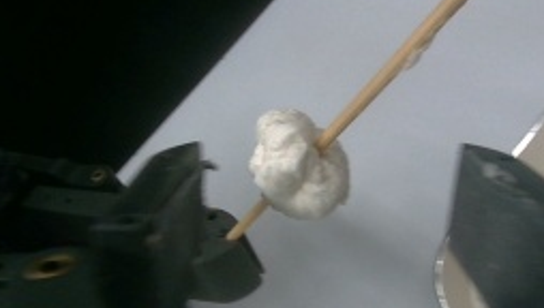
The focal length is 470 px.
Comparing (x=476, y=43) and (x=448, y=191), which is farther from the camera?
(x=476, y=43)

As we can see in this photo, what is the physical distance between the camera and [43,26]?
825 mm

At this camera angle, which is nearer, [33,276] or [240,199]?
[33,276]

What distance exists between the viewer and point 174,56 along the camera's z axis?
92.4cm

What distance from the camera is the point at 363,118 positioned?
288 millimetres

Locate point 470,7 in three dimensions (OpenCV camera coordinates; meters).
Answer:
(0.123, -0.091, 0.285)

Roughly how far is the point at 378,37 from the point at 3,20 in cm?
73.0

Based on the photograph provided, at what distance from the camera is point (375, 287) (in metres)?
0.218

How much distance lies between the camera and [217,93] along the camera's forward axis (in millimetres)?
431

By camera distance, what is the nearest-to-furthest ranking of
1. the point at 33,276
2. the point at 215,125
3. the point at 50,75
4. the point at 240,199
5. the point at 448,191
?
the point at 33,276 < the point at 448,191 < the point at 240,199 < the point at 215,125 < the point at 50,75

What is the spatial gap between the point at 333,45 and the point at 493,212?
28.6 centimetres

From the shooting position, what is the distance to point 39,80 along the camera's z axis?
85.7cm

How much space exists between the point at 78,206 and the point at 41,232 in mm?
19

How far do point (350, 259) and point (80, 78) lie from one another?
0.781 metres

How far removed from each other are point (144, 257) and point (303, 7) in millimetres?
385

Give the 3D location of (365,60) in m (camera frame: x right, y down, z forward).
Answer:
(0.064, -0.064, 0.319)

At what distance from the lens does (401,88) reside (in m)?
0.281

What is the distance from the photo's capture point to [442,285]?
181 millimetres

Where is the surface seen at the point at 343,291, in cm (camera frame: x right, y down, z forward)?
(3.5, 6.8, 22.7)

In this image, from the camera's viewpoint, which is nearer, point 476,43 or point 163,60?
point 476,43

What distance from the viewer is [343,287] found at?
0.229 m

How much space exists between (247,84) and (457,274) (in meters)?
0.264

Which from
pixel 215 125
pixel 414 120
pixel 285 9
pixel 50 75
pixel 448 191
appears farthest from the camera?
pixel 50 75
